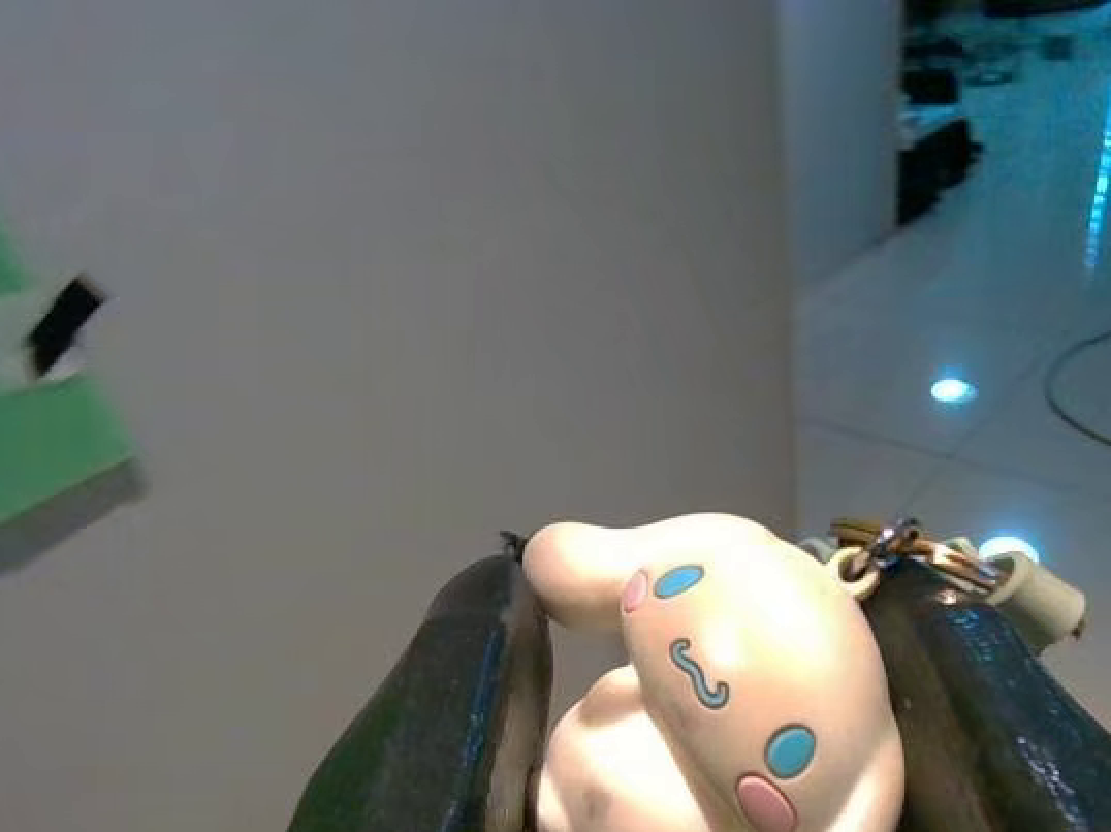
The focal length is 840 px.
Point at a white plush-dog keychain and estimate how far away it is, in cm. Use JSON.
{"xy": [699, 723], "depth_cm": 7.3}
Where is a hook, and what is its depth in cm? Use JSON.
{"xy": [56, 333], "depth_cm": 41.1}
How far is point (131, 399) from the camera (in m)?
0.445
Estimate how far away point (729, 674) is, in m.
0.074
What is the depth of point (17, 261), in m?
0.392
